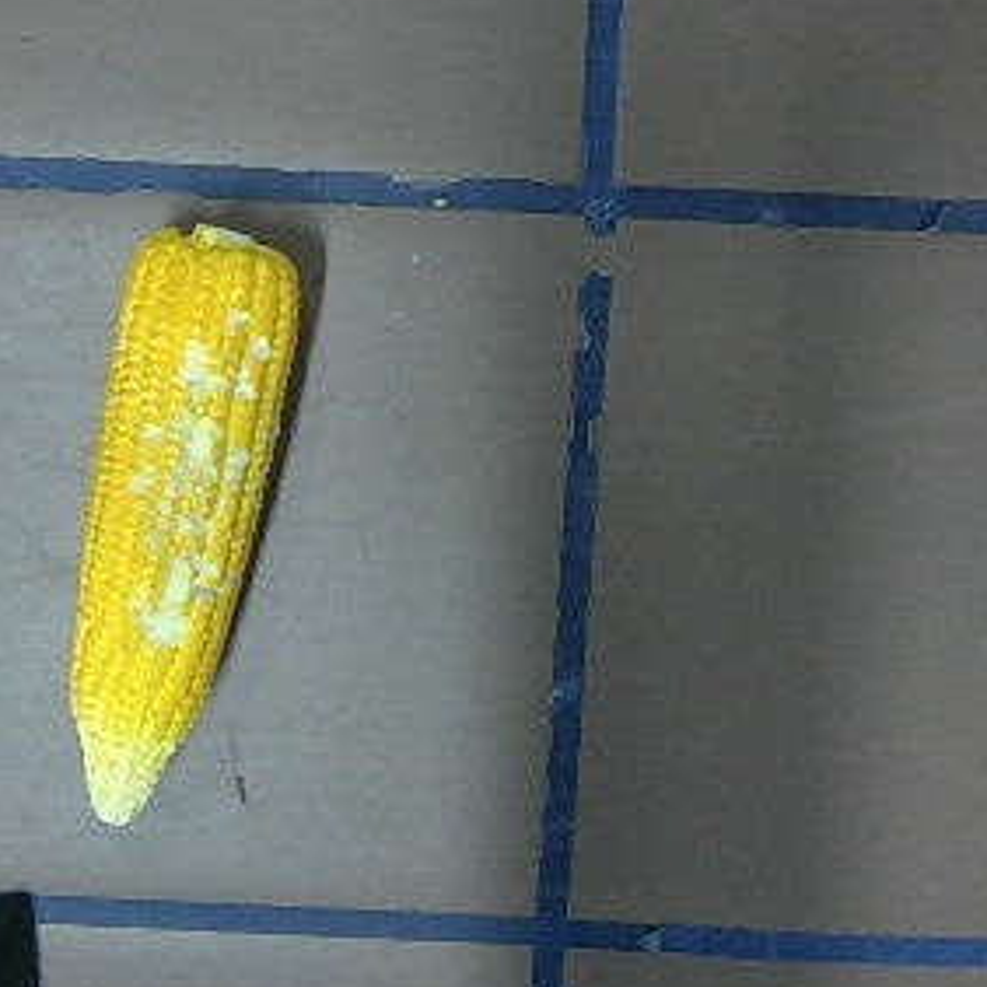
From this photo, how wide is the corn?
roughly 49 mm

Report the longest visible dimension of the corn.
roughly 182 mm

